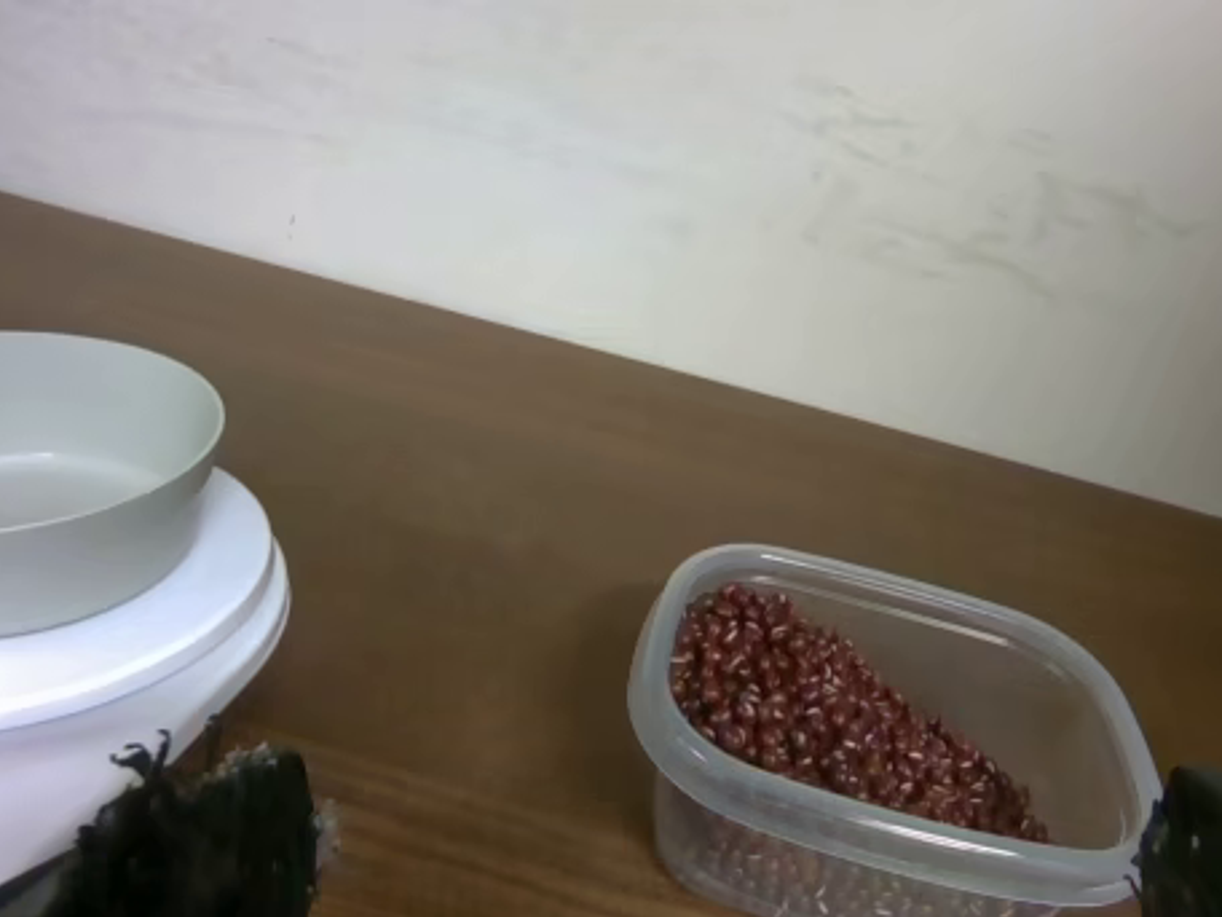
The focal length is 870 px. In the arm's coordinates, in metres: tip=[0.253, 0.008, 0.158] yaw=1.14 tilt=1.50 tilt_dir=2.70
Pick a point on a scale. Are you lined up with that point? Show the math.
Scale: pixel (28, 706)
Going straight down, the gripper lands: below the picture
Error right in the picture: about -0.170 m
Error up in the picture: about 0.109 m
Picture right, in the arm's axes = (cos(yaw), sin(yaw)) = (cos(1.14), sin(1.14)) = (0.418, 0.909)
Picture up, in the arm's axes = (-sin(yaw), cos(yaw)) = (-0.909, 0.418)
Move = error right * picture right + error up * picture up = -0.170 * (0.418, 0.909) + 0.109 * (-0.909, 0.418) = (-0.170, -0.109) m
Target = tip + move = (0.253, 0.008) + (-0.170, -0.109) = (0.083, -0.101) m
Length of the move = sqrt((-0.170)^2 + (-0.109)^2) = 0.202 m
Lined up (within 0.02 m)? 0.202 >= 0.02, so no
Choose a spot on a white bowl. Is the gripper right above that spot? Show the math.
White bowl: pixel (57, 427)
Going straight down, the gripper lands: below the picture
Error right in the picture: about -0.226 m
Error up in the picture: about 0.210 m
Picture right, in the arm's axes = (cos(yaw), sin(yaw)) = (cos(1.14), sin(1.14)) = (0.418, 0.909)
Picture up, in the arm's axes = (-sin(yaw), cos(yaw)) = (-0.909, 0.418)
Move = error right * picture right + error up * picture up = -0.226 * (0.418, 0.909) + 0.210 * (-0.909, 0.418) = (-0.285, -0.118) m
Target = tip + move = (0.253, 0.008) + (-0.285, -0.118) = (-0.032, -0.110) m
Length of the move = sqrt((-0.285)^2 + (-0.118)^2) = 0.308 m
Lined up (within 0.02 m)? 0.308 >= 0.02, so no
